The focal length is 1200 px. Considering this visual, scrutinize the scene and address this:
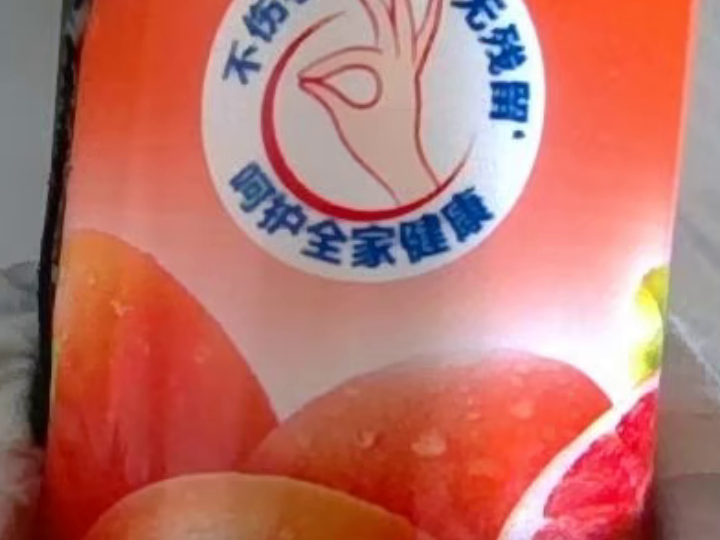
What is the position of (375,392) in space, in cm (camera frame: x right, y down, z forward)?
(0.1, 1.0, 9.3)

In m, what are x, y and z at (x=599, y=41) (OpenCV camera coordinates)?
(0.018, -0.018, 0.099)

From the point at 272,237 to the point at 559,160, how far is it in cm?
2.3

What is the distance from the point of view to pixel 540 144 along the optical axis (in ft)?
0.317

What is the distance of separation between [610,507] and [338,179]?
0.117 ft

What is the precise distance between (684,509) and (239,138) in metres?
0.051

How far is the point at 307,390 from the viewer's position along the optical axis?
93mm

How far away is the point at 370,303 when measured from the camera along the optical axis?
3.67 inches

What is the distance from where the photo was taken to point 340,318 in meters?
0.093

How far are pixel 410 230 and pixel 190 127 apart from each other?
19mm

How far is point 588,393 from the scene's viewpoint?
0.099 metres

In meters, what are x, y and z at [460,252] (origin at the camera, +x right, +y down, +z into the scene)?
(0.007, -0.001, 0.094)

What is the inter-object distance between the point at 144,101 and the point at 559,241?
35 millimetres

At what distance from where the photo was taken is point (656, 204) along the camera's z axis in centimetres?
10.3

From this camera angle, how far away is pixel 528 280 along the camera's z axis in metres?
0.096

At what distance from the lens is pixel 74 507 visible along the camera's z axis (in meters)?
0.100

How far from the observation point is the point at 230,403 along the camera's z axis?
0.093 metres
